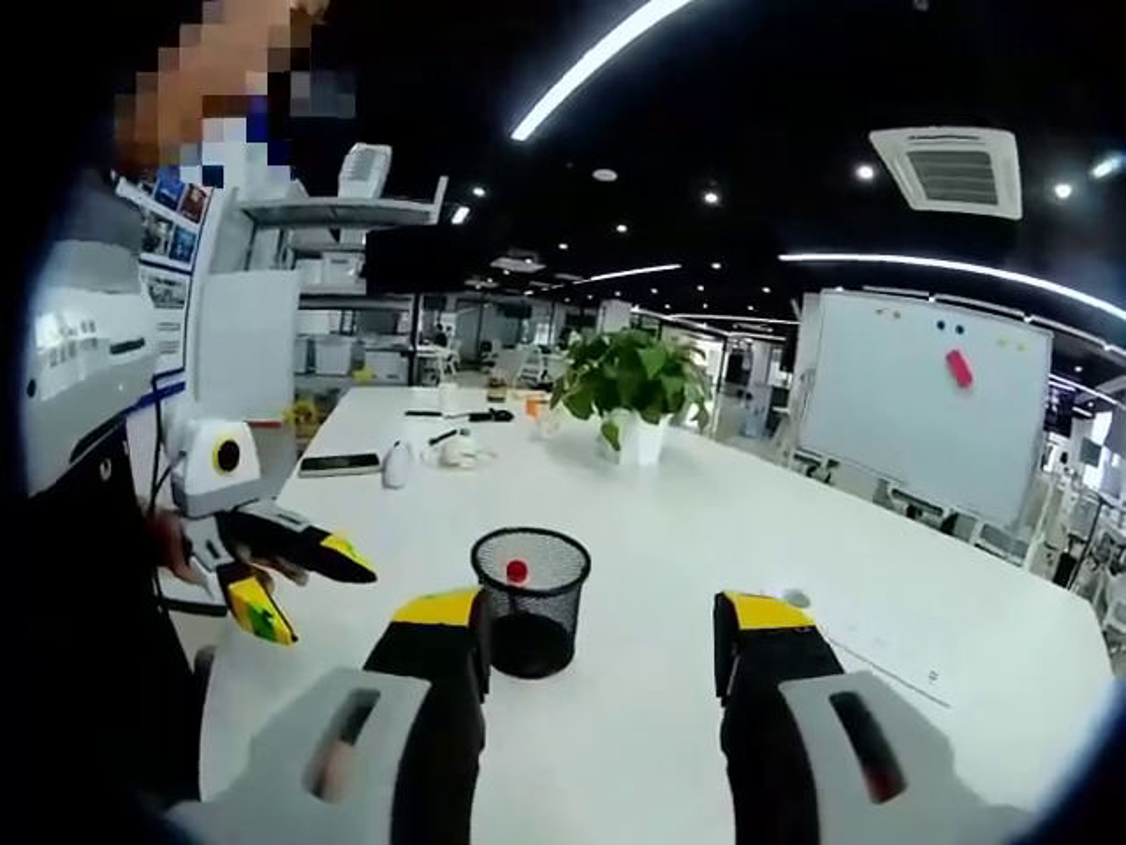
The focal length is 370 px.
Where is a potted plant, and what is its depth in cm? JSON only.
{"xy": [627, 377], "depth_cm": 72.6}
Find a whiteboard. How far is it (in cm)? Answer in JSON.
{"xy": [889, 412], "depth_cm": 90.9}
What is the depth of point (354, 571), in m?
0.180
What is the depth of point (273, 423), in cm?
144.6
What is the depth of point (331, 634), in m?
0.227
